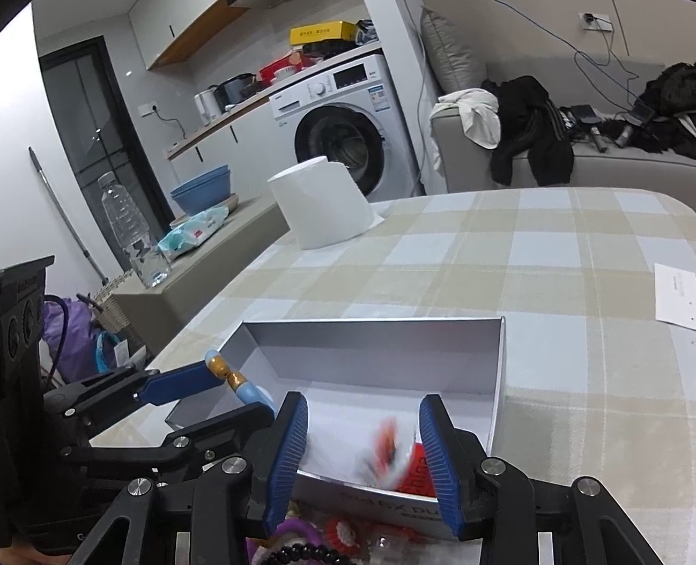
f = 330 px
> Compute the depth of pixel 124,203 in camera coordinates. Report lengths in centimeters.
approximately 45.5 cm
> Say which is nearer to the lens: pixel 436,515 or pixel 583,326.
pixel 436,515
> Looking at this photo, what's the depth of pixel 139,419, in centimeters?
approximately 27.9 cm
